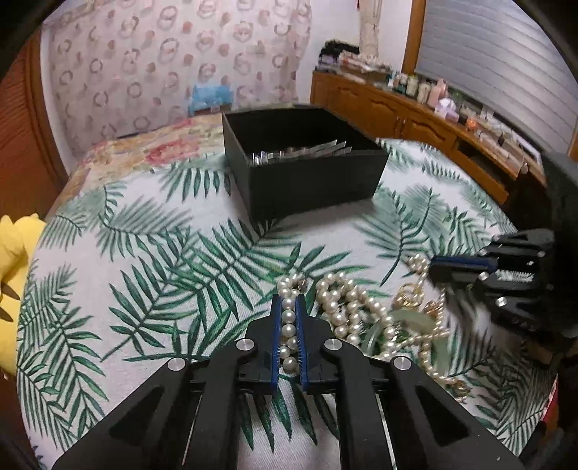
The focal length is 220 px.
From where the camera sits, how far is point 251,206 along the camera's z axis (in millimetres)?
165

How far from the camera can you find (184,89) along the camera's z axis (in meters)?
1.36

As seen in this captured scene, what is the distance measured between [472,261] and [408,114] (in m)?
1.37

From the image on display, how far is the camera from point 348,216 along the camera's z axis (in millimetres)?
196

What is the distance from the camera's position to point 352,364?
0.217 feet

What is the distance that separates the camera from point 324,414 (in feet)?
0.32

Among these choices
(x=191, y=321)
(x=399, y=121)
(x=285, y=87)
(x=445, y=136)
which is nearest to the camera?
(x=191, y=321)

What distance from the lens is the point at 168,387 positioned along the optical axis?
0.172 feet

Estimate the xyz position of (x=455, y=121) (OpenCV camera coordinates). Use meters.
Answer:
(1.013, -0.757, 0.907)

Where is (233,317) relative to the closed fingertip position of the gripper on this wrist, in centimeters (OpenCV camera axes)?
(-3.5, 1.0, 0.0)

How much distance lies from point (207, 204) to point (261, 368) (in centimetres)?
16.0

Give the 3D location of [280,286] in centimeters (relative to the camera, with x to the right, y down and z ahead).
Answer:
(-0.5, 2.6, 14.2)

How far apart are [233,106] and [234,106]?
0.52 inches

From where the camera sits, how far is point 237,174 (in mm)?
187

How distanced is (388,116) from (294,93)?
1022 mm

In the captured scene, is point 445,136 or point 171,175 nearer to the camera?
point 171,175

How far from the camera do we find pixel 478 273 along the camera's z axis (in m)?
0.12

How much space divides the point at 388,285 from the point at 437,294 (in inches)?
1.90

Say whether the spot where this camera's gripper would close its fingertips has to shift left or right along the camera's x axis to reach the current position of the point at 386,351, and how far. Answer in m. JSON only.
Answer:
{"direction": "right", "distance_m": 0.060}

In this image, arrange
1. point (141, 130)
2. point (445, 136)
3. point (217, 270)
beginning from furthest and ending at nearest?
point (141, 130) > point (445, 136) > point (217, 270)

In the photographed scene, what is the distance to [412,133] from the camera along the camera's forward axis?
3.560ft

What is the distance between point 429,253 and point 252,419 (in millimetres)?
193

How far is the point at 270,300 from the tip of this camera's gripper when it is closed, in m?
0.01

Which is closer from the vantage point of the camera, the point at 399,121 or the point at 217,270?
the point at 217,270

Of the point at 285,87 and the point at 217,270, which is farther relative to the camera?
the point at 285,87

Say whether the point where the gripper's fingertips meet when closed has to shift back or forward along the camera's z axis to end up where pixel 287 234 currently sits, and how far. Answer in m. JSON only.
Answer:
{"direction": "forward", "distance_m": 0.046}

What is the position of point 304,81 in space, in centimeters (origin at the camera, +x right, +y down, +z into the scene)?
(15.3, -159.6, 171.9)
